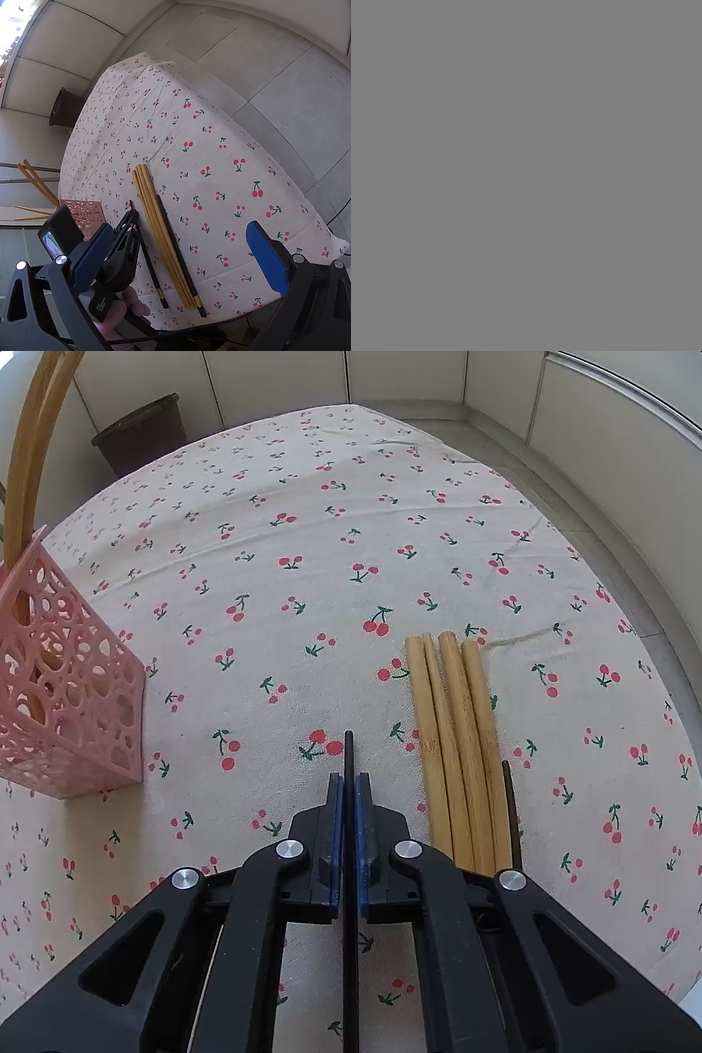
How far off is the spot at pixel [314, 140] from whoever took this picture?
Roughly 31 cm.

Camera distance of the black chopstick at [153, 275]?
Roughly 23 cm.

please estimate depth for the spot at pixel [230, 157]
Roughly 18 cm.

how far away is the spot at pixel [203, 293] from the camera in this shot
Roughly 18 cm.

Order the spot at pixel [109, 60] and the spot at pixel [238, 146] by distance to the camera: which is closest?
The spot at pixel [238, 146].

